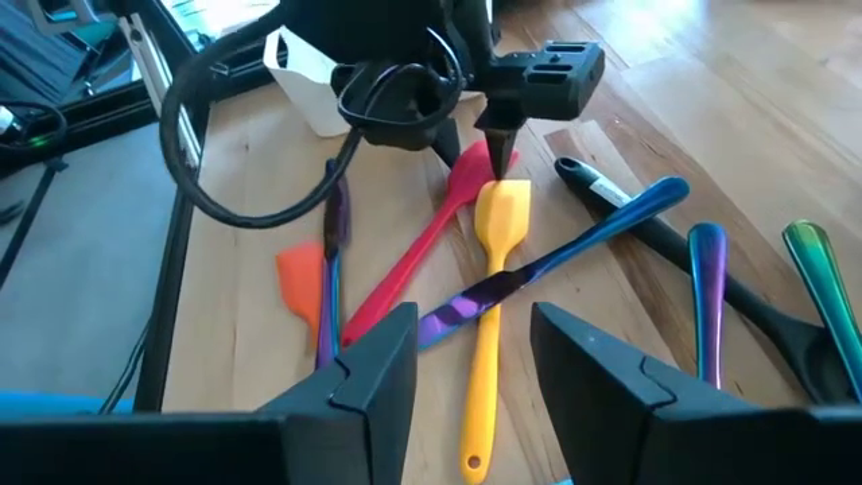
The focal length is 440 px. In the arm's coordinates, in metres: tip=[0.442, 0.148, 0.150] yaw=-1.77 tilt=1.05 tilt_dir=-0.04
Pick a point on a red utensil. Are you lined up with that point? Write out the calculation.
Red utensil: at (472, 174)
Where the gripper would land if lowered vertically: (539, 453)
Gap right in the picture ≈ -0.024 m
Gap up in the picture ≈ 0.199 m
Picture right, in the arm's axes = (cos(yaw), sin(yaw)) = (cos(-1.77), sin(-1.77)) = (-0.198, -0.980)
Picture up, in the arm's axes = (-sin(yaw), cos(yaw)) = (0.980, -0.198)
Move = gap right × picture right + gap up × picture up = -0.024 × (-0.198, -0.980) + 0.199 × (0.980, -0.198) = (0.200, -0.016) m
New position = tip + move = (0.442, 0.148) + (0.200, -0.016) = (0.642, 0.132) m
Distance to move = √(0.200² + (-0.016)²) = 0.201 m
Lined up (within 0.02 m)? 0.201 ≥ 0.02, so no
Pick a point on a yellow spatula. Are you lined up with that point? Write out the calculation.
Yellow spatula: at (504, 196)
Where the gripper would land if lowered vertically: (539, 453)
Gap right in the picture ≈ -0.001 m
Gap up in the picture ≈ 0.172 m
Picture right, in the arm's axes = (cos(yaw), sin(yaw)) = (cos(-1.77), sin(-1.77)) = (-0.198, -0.980)
Picture up, in the arm's axes = (-sin(yaw), cos(yaw)) = (0.980, -0.198)
Move = gap right × picture right + gap up × picture up = -0.001 × (-0.198, -0.980) + 0.172 × (0.980, -0.198) = (0.169, -0.033) m
New position = tip + move = (0.442, 0.148) + (0.169, -0.033) = (0.611, 0.115) m
Distance to move = √(0.169² + (-0.033)²) = 0.172 m
Lined up (within 0.02 m)? 0.172 ≥ 0.02, so no
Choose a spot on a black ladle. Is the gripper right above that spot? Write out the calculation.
Black ladle: at (800, 338)
Where the gripper would land if lowered vertically: (539, 453)
Gap right in the picture ≈ 0.136 m
Gap up in the picture ≈ 0.043 m
Picture right, in the arm's axes = (cos(yaw), sin(yaw)) = (cos(-1.77), sin(-1.77)) = (-0.198, -0.980)
Picture up, in the arm's axes = (-sin(yaw), cos(yaw)) = (0.980, -0.198)
Move = gap right × picture right + gap up × picture up = 0.136 × (-0.198, -0.980) + 0.043 × (0.980, -0.198) = (0.015, -0.142) m
New position = tip + move = (0.442, 0.148) + (0.015, -0.142) = (0.457, 0.006) m
Distance to move = √(0.015² + (-0.142)²) = 0.143 m
Lined up (within 0.02 m)? 0.143 ≥ 0.02, so no
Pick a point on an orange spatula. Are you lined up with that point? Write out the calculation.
Orange spatula: at (298, 260)
Where the gripper would land if lowered vertically: (539, 453)
Gap right in the picture ≈ -0.160 m
Gap up in the picture ≈ 0.140 m
Picture right, in the arm's axes = (cos(yaw), sin(yaw)) = (cos(-1.77), sin(-1.77)) = (-0.198, -0.980)
Picture up, in the arm's axes = (-sin(yaw), cos(yaw)) = (0.980, -0.198)
Move = gap right × picture right + gap up × picture up = -0.160 × (-0.198, -0.980) + 0.140 × (0.980, -0.198) = (0.169, 0.129) m
New position = tip + move = (0.442, 0.148) + (0.169, 0.129) = (0.611, 0.277) m
Distance to move = √(0.169² + 0.129²) = 0.213 m
Lined up (within 0.02 m)? 0.213 ≥ 0.02, so no
